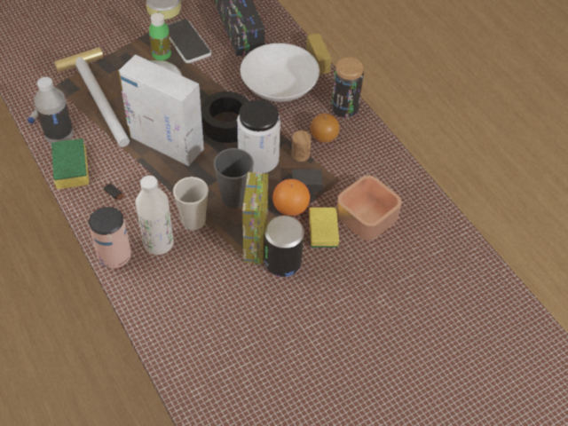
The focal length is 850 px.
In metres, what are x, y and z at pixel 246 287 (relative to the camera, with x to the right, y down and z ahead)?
(-0.073, 0.146, 1.647)

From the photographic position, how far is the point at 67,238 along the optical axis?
259.6 cm

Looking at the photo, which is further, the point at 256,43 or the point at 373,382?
the point at 256,43

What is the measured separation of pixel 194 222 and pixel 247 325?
9.64 inches

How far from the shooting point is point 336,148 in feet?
6.137

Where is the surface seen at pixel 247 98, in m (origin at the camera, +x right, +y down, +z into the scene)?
(-0.082, -0.254, 1.888)

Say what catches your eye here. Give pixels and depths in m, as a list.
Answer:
- cup (190, 194): 1.712 m
- block (319, 52): 1.986 m

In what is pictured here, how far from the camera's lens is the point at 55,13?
2.116 m

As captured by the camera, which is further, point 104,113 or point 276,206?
point 104,113

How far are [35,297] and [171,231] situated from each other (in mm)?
964

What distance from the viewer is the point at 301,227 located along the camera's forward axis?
5.255 feet

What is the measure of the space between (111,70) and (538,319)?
111.2cm

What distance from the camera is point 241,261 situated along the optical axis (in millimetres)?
1684

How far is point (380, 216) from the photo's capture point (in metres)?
1.757

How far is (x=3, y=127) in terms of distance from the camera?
9.396 feet

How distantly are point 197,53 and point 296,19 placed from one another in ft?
4.222

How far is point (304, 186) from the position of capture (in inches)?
68.00
